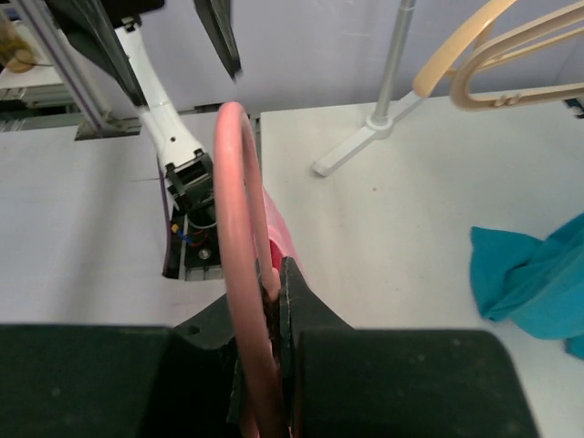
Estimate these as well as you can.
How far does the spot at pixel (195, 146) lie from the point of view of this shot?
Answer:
51.6 centimetres
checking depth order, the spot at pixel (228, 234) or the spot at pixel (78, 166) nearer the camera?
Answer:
the spot at pixel (228, 234)
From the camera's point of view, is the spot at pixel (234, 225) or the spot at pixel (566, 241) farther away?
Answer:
the spot at pixel (566, 241)
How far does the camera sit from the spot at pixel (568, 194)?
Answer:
63.0 centimetres
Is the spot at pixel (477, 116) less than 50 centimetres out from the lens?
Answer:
no
